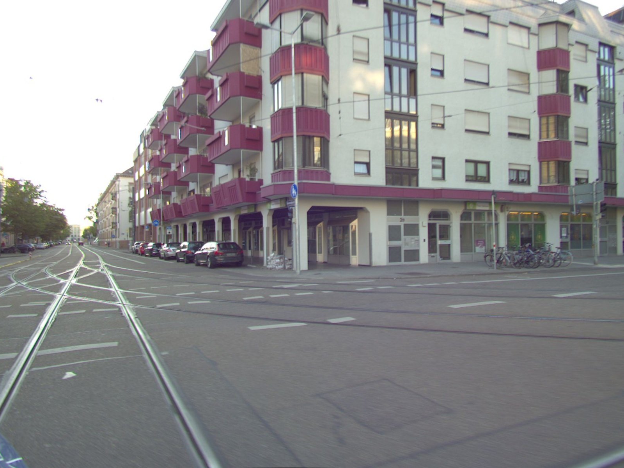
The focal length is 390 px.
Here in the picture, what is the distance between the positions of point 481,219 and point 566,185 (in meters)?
5.48

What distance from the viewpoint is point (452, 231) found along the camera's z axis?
2198 centimetres

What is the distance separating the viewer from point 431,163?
21.3 metres

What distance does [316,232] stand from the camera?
23271 mm

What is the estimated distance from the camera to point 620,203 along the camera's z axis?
26.8m

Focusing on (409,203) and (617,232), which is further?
(617,232)

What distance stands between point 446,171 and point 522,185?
587cm

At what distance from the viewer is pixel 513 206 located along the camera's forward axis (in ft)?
78.4

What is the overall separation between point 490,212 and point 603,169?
10.5 meters

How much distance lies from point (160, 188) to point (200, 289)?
27980 millimetres

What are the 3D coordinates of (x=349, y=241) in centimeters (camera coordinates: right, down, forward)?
(194, 38, 2052)

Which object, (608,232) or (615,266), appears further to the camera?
(608,232)

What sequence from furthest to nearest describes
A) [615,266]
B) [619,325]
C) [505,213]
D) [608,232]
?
[608,232] → [505,213] → [615,266] → [619,325]

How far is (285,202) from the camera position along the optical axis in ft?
61.0

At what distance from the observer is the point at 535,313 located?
780cm

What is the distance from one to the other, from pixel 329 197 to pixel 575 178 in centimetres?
1816

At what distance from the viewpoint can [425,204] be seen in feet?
69.3

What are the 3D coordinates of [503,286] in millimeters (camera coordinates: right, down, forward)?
(5677, 1514, 11895)

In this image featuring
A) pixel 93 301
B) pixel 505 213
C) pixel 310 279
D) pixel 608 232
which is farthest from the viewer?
pixel 608 232

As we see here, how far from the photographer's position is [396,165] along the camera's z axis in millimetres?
20382

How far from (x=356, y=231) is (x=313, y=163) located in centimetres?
594

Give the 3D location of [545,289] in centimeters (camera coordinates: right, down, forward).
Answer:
(645, 149, 1115)

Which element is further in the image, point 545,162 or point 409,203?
point 545,162
